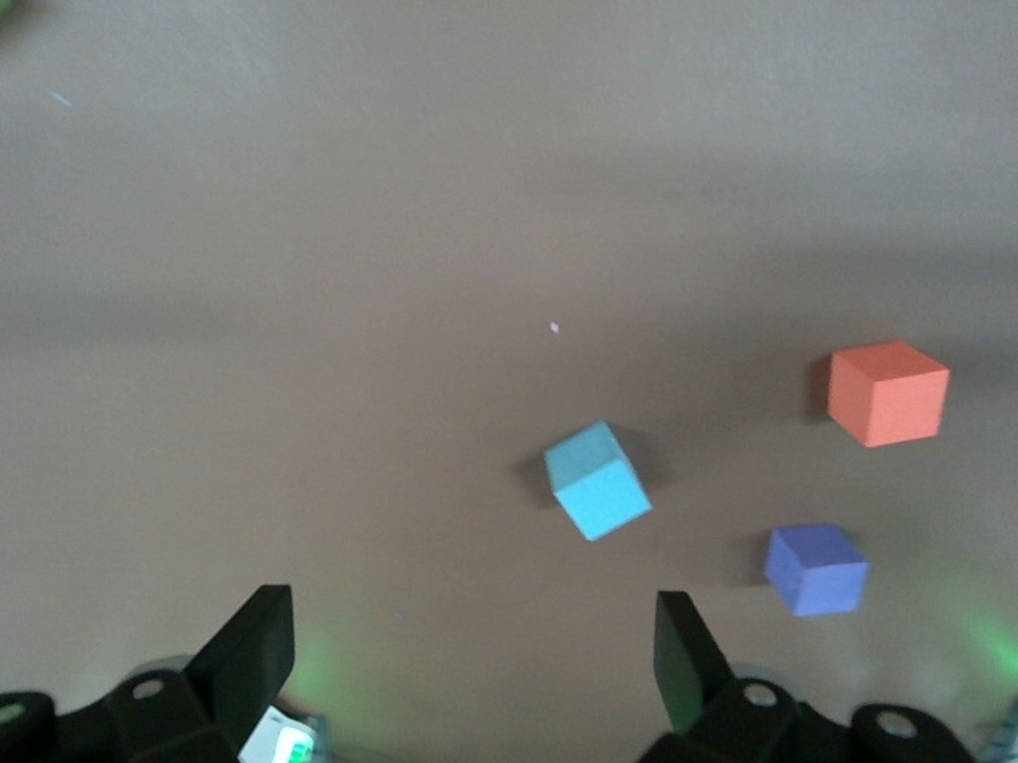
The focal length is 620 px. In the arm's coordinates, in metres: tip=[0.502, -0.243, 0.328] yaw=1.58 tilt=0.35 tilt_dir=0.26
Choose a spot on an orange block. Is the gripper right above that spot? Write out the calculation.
Orange block: pixel (888, 388)
Spot straight below the gripper: (458, 290)
Gap right in the image ≈ 0.326 m
Gap up in the image ≈ -0.077 m
Image right, in the arm's axes = (cos(yaw), sin(yaw)) = (cos(1.58), sin(1.58)) = (-0.009, 1.000)
Image up, in the arm's axes = (-sin(yaw), cos(yaw)) = (-1.000, -0.009)
Move = gap right · image right + gap up · image up = 0.326 · (-0.009, 1.000) + (-0.077) · (-1.000, -0.009) = (0.074, 0.327) m
Goal = tip + move = (0.502, -0.243) + (0.074, 0.327) = (0.576, 0.084) m
Length of the move = √(0.074² + 0.327²) = 0.335 m
Lined up (within 0.02 m)? 0.335 ≥ 0.02, so no
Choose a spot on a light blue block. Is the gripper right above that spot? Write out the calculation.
Light blue block: pixel (595, 484)
Spot straight below the gripper: (458, 290)
Gap right in the image ≈ 0.099 m
Gap up in the image ≈ -0.145 m
Image right, in the arm's axes = (cos(yaw), sin(yaw)) = (cos(1.58), sin(1.58)) = (-0.009, 1.000)
Image up, in the arm's axes = (-sin(yaw), cos(yaw)) = (-1.000, -0.009)
Move = gap right · image right + gap up · image up = 0.099 · (-0.009, 1.000) + (-0.145) · (-1.000, -0.009) = (0.144, 0.100) m
Goal = tip + move = (0.502, -0.243) + (0.144, 0.100) = (0.646, -0.143) m
Length of the move = √(0.144² + 0.100²) = 0.175 m
Lined up (within 0.02 m)? 0.175 ≥ 0.02, so no
